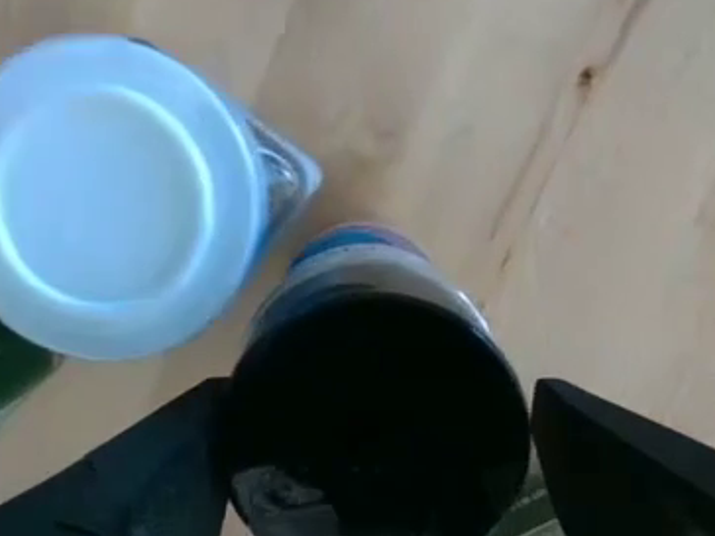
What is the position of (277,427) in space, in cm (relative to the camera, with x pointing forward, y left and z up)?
(9.0, 1.2, -2.3)

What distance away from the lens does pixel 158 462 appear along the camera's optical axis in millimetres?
71

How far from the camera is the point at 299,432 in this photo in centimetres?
9.0

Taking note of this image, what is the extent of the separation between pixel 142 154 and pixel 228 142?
0.012 meters

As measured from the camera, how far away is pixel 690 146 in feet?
0.636

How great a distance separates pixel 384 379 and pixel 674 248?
144 mm

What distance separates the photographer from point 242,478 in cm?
9.1

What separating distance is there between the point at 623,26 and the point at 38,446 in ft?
0.743

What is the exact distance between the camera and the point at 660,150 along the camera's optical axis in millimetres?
194

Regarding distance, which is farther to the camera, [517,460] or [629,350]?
[629,350]

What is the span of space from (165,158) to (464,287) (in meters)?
0.127

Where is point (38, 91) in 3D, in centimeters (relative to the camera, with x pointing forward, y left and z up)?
(8.5, 4.3, 2.4)

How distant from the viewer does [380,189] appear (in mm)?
196

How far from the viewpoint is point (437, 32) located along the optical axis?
0.189 metres

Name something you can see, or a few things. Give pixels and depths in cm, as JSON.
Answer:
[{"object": "black-lidded jar", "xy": [374, 428], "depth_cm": 9.1}]

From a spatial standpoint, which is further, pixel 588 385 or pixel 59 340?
pixel 588 385

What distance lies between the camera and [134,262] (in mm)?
91
